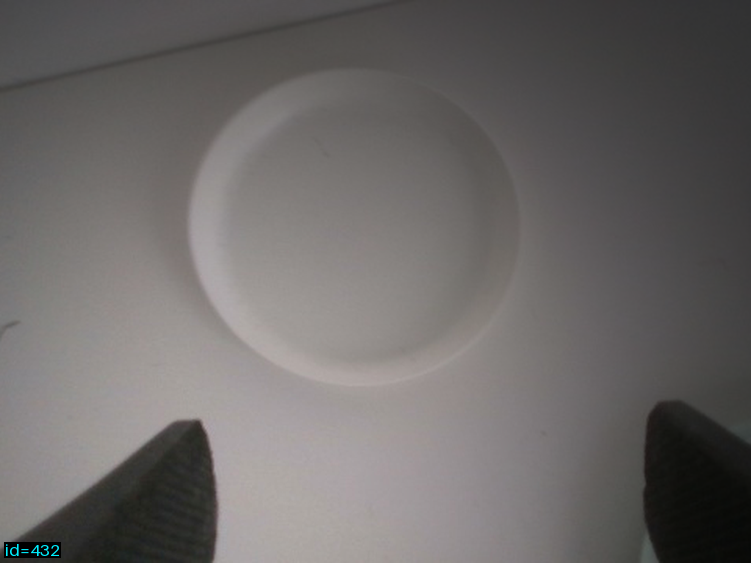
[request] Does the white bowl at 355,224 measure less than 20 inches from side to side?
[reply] yes
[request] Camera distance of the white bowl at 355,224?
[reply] about 16.5 inches
